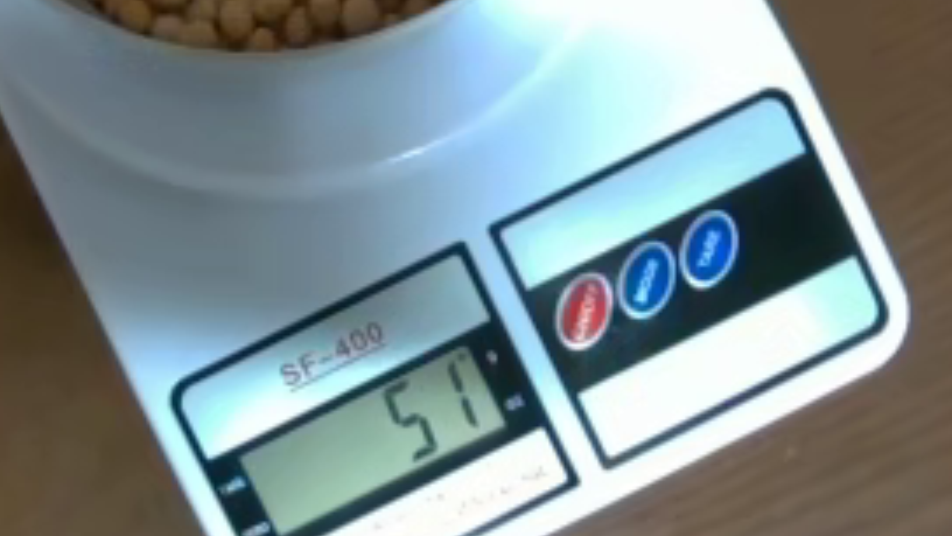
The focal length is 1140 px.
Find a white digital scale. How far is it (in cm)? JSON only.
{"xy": [456, 334], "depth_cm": 23.1}
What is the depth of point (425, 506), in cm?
23.2
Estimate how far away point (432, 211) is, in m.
0.231
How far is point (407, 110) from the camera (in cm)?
21.8
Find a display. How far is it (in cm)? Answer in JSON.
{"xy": [425, 415], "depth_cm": 23.3}
